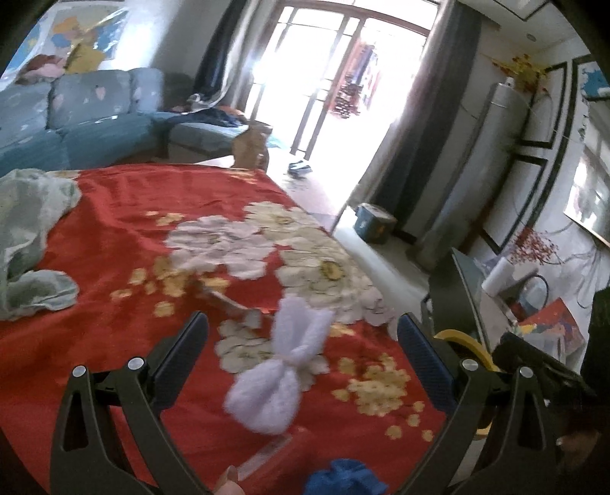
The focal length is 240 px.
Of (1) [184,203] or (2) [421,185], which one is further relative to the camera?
(2) [421,185]

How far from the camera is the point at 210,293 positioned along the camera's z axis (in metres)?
0.225

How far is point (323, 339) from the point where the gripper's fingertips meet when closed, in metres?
0.108

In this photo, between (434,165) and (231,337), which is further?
(434,165)

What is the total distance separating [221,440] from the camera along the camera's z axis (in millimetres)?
130

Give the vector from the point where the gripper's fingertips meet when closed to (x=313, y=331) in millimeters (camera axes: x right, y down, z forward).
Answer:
(9, 46, 92)

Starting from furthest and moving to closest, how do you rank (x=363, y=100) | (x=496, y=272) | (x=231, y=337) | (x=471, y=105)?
(x=363, y=100), (x=471, y=105), (x=496, y=272), (x=231, y=337)

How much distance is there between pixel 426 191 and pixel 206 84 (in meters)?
2.459

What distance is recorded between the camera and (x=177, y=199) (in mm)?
383

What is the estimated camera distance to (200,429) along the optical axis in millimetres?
130

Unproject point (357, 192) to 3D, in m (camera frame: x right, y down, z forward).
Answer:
(0.476, -0.515, 2.026)

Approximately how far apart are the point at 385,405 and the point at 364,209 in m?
1.772

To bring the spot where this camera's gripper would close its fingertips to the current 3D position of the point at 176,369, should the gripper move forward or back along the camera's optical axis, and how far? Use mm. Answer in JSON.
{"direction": "back", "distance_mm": 60}

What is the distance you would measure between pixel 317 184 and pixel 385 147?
0.953m

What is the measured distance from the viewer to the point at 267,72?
204.9 centimetres

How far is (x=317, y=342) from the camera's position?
21.3cm

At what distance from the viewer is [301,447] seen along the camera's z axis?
0.420 feet

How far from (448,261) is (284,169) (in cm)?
109.8

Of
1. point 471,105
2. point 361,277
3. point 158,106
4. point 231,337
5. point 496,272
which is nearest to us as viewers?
point 231,337

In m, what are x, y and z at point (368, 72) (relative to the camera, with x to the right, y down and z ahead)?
(0.744, -2.032, 2.046)

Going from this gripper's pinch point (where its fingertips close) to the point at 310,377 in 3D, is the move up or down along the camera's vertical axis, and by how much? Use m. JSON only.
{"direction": "down", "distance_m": 0.091}

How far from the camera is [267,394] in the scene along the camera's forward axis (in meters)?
0.149

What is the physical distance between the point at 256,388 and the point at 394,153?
2.015 m

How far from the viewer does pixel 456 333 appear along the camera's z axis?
0.429m

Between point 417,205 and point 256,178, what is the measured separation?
70.64 inches

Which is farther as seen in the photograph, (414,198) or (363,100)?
(363,100)

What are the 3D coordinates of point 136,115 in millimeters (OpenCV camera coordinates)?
(-1503, -1204, 1439)
